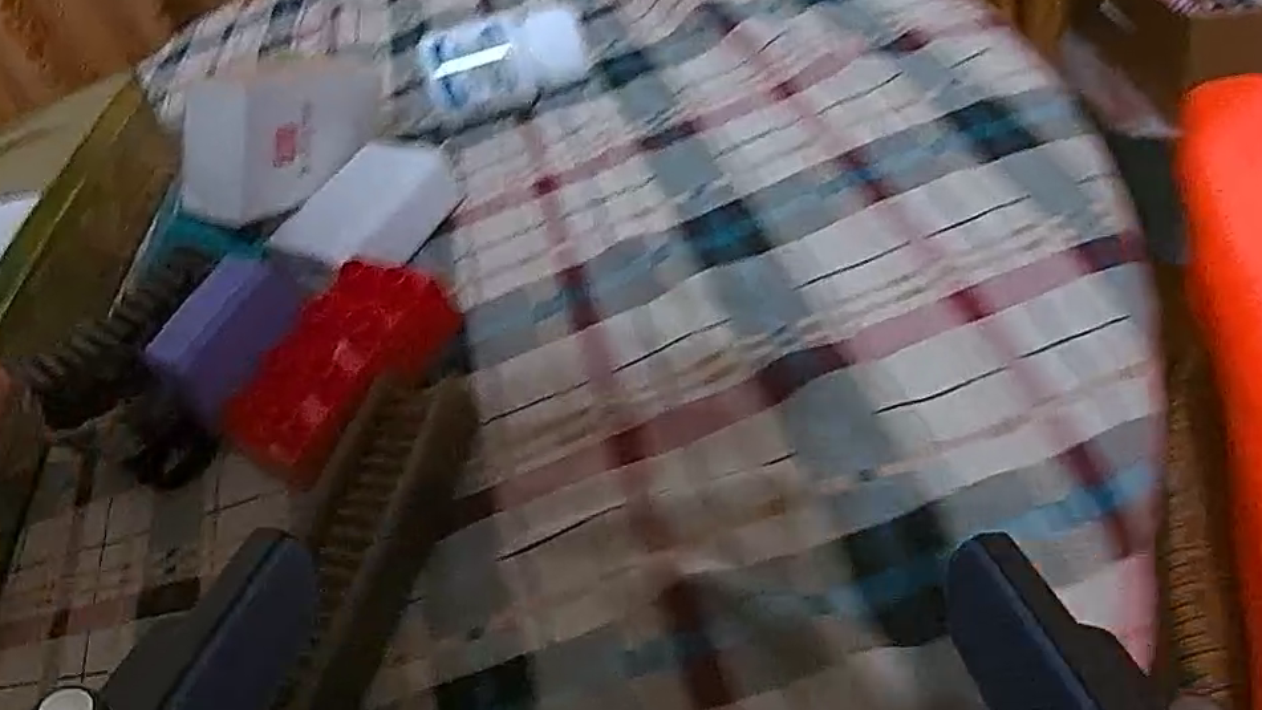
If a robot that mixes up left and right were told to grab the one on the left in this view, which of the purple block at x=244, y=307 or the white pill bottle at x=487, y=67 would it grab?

the white pill bottle

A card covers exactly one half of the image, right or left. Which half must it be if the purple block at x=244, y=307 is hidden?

left

